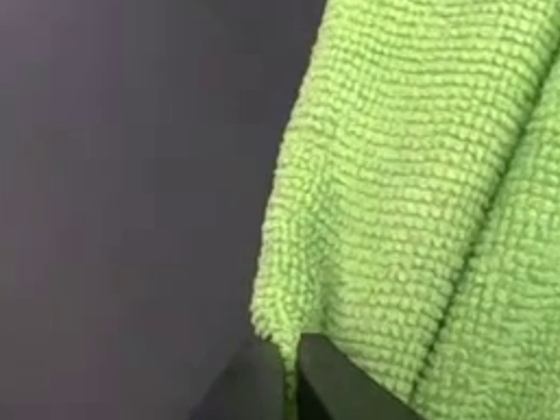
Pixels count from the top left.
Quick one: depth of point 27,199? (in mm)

around 158 mm

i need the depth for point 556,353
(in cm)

around 10.7 cm

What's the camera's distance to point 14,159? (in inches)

around 6.4 in

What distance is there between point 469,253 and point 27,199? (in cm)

around 10.0 cm

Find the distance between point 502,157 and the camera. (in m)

around 0.111 m

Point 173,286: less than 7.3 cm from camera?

no

